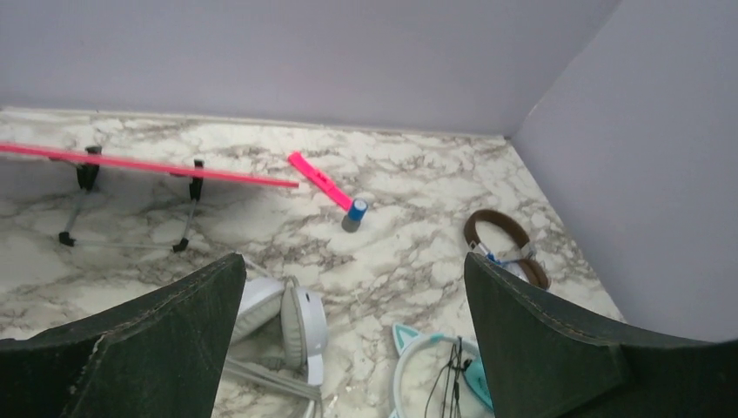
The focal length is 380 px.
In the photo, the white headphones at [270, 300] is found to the left of the gripper.
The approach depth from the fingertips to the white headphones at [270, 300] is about 5 inches.
